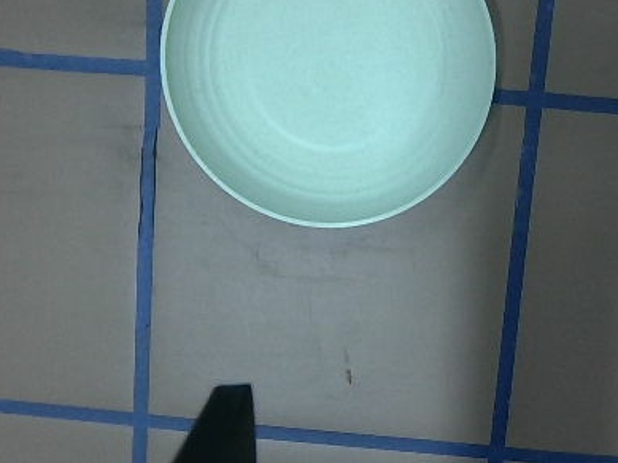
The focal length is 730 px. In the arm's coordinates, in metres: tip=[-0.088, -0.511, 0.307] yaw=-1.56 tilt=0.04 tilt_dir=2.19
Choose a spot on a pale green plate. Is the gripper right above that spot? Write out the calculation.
Pale green plate: pixel (329, 34)
Going straight down, the gripper lands at: (452, 170)
Error right in the image: about -0.076 m
Error up in the image: about 0.084 m
Image right, in the arm's axes = (cos(yaw), sin(yaw)) = (cos(-1.56), sin(-1.56)) = (0.011, -1.000)
Image up, in the arm's axes = (-sin(yaw), cos(yaw)) = (1.000, 0.011)
Move = error right * image right + error up * image up = -0.076 * (0.011, -1.000) + 0.084 * (1.000, 0.011) = (0.083, 0.077) m
New position = tip + move = (-0.088, -0.511) + (0.083, 0.077) = (-0.005, -0.434) m
Distance to move = sqrt(0.083^2 + 0.077^2) = 0.113 m
Lined up (within 0.02 m)? 0.113 >= 0.02, so no
